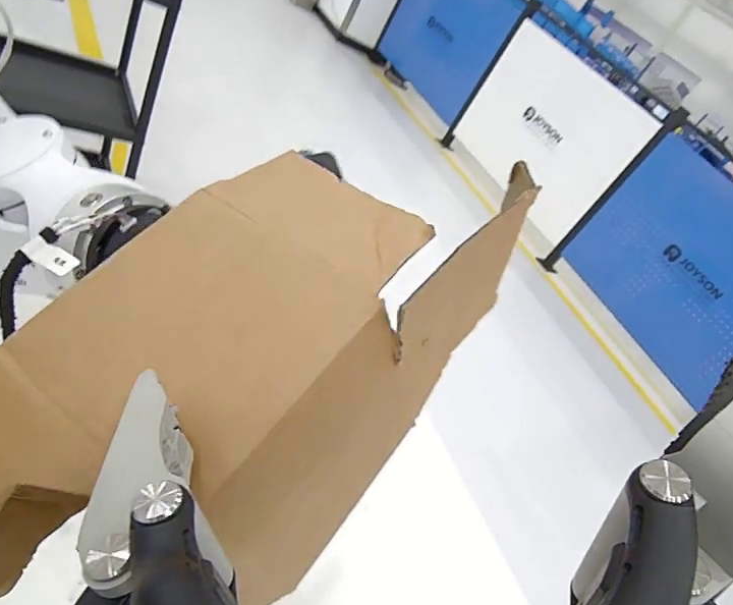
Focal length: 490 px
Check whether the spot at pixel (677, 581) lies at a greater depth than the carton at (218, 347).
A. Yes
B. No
B

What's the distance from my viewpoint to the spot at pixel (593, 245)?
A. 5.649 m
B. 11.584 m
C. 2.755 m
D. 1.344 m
C

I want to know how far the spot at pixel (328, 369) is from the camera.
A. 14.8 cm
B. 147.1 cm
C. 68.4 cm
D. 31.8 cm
A

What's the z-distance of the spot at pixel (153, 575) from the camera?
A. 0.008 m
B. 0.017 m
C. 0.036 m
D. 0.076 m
D

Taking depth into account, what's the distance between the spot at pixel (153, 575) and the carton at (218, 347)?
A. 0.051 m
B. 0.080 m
B

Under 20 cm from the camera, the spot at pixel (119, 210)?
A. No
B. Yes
A

